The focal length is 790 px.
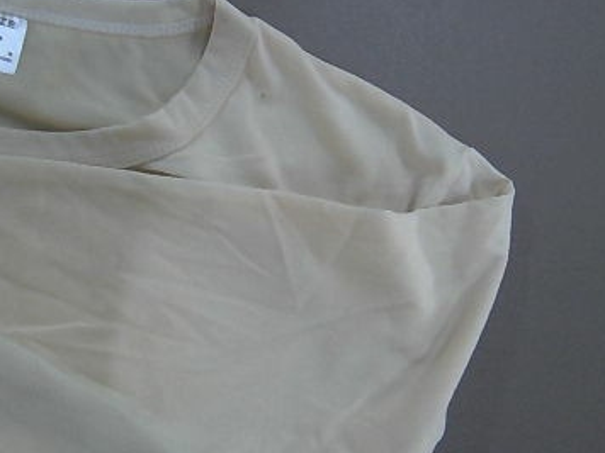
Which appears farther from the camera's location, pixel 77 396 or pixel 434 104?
pixel 434 104

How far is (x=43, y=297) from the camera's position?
12.06 inches

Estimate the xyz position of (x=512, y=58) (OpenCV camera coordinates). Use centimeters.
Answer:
(9.6, -7.7, 36.5)

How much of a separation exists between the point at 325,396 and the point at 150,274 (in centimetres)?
8.7

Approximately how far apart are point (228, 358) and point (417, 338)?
0.265ft

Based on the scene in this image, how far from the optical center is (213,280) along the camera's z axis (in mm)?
322

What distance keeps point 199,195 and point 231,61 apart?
0.060m

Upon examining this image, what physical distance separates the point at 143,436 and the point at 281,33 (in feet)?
0.590

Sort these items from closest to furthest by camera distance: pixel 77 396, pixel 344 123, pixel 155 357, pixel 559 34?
pixel 77 396
pixel 155 357
pixel 344 123
pixel 559 34

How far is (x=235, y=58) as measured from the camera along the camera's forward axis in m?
0.335

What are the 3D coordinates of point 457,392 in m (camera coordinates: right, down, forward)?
(0.066, 0.071, 0.339)

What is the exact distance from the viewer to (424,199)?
0.347 meters

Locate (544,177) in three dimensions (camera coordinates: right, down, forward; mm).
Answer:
(109, -22, 361)

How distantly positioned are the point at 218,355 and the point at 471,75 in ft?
0.552

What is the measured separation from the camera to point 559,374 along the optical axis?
0.350 metres

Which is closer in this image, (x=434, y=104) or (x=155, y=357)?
(x=155, y=357)

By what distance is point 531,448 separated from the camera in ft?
1.126

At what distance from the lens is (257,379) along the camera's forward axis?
321mm

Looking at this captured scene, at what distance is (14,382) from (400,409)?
153 mm

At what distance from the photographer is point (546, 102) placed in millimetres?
365

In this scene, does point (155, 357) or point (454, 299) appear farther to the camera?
point (454, 299)

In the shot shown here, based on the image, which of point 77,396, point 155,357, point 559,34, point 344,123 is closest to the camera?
point 77,396

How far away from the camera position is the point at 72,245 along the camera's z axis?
31.1 cm
